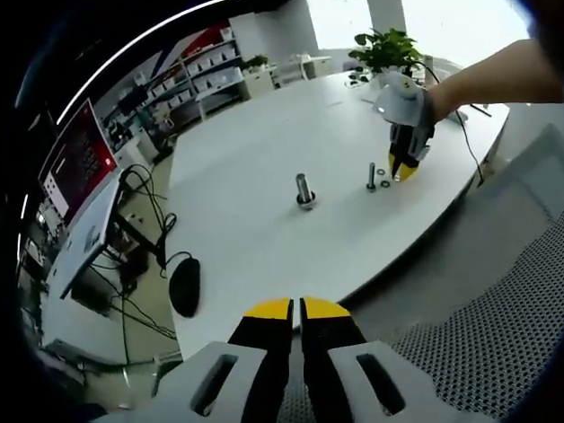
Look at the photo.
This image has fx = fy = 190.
Operator: Which is nearer to the camera, would you say: the spot at pixel (225, 301) or the spot at pixel (281, 133)?
Robot: the spot at pixel (225, 301)
Operator: What depth does the camera see the spot at pixel (381, 201) at?
Robot: around 0.308 meters
Operator: How far does the spot at pixel (356, 115) lie from the point of view of this shot?
Robot: around 0.548 meters
Operator: Would the spot at pixel (276, 172) be farther from the viewpoint than the spot at pixel (269, 92)? (Y/N)
Robot: N
